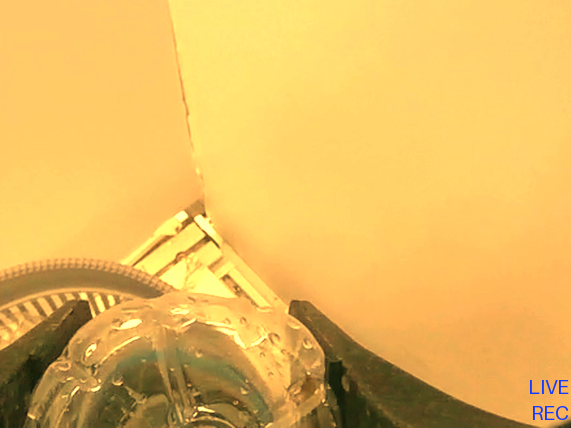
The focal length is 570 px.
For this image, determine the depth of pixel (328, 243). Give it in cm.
42.8 cm

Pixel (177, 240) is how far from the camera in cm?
58.1 cm

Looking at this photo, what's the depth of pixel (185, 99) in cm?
46.8 cm

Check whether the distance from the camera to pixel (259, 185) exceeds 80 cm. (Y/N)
N

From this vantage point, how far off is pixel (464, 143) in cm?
26.3 cm

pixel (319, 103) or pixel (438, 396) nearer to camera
pixel (438, 396)

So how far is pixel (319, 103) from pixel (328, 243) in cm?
13.1 cm

